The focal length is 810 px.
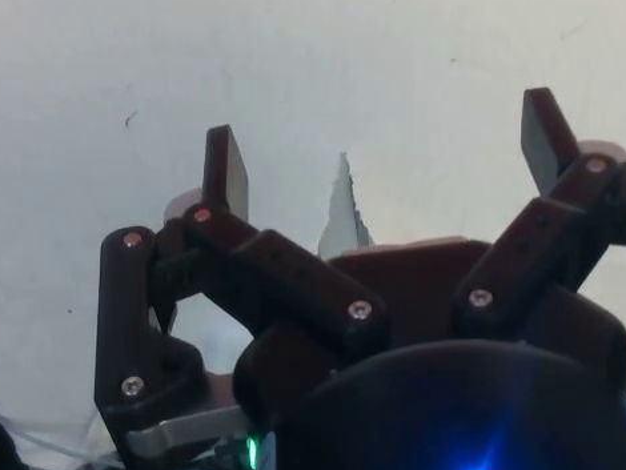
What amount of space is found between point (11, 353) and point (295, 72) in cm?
38.9

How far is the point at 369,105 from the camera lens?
56.1 centimetres

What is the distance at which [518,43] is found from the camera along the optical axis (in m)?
0.531

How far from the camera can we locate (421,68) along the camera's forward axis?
542mm

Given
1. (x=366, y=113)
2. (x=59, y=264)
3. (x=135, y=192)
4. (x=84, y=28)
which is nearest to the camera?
(x=84, y=28)

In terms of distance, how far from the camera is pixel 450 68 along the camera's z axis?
0.543 meters

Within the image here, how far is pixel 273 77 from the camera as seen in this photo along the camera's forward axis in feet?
1.789

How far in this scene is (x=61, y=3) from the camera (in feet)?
1.672

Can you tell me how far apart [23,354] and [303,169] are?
331mm

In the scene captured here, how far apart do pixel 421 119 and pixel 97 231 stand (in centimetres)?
26.5

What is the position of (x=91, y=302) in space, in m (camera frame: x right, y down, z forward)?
(-0.190, 0.058, 0.689)

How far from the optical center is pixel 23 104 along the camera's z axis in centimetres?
55.8

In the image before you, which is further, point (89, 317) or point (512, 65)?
point (89, 317)

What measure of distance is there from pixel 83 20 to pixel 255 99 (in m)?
0.122

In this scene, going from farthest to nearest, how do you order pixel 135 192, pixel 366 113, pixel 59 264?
1. pixel 59 264
2. pixel 135 192
3. pixel 366 113

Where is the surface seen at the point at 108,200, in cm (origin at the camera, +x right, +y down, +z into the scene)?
(-15.6, -2.6, 61.4)

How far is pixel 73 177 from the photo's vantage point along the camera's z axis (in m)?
0.599

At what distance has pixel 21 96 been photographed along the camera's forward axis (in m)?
0.554

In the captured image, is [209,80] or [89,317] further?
[89,317]

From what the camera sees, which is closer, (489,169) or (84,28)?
(84,28)

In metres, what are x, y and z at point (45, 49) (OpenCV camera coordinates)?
(-0.176, -0.122, 0.531)

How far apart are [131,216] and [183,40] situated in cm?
15.9

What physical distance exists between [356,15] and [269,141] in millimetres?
112
